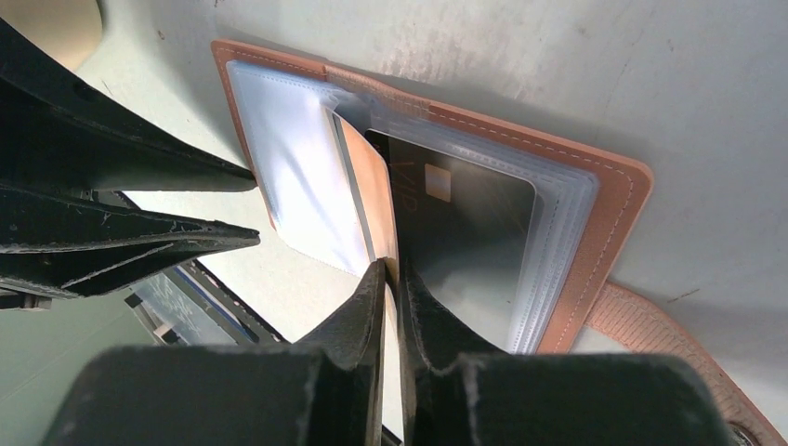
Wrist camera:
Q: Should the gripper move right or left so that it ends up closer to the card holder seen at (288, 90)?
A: Left.
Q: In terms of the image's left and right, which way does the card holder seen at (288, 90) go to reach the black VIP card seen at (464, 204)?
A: Right.
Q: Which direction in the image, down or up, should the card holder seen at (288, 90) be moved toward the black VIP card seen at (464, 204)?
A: Down.
